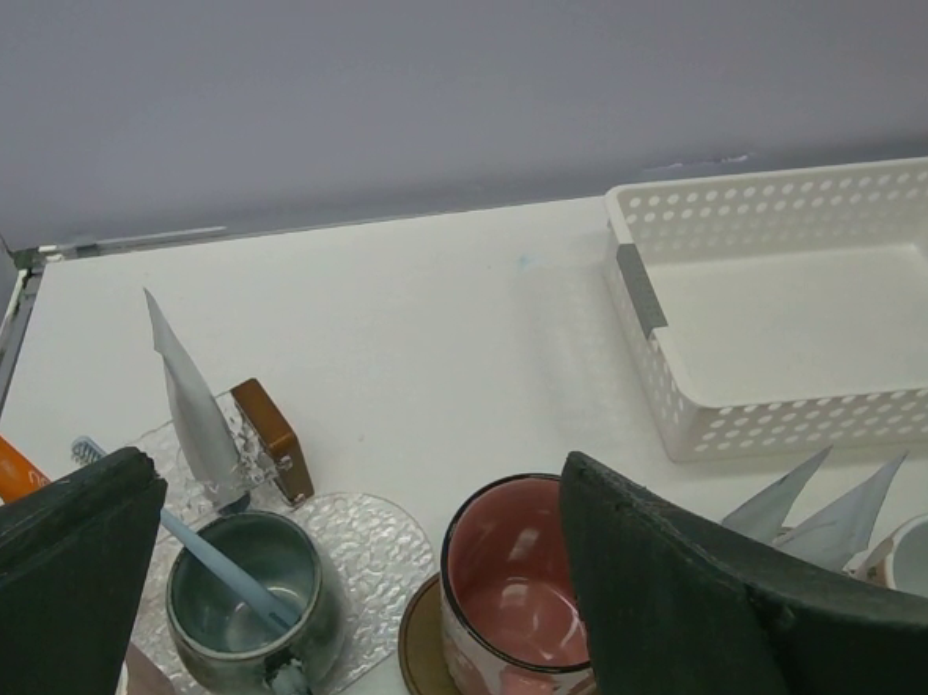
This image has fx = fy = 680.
How deep is the maroon mug relative to the fingertips, in the gripper's pointing direction?
A) 0.10 m
B) 0.22 m
C) 0.05 m
C
Which way is the pink handle, left or right of the gripper jaws?
A) right
B) left
A
need to line the fingers up with the maroon mug, which way, left or right?
A) left
B) right
B
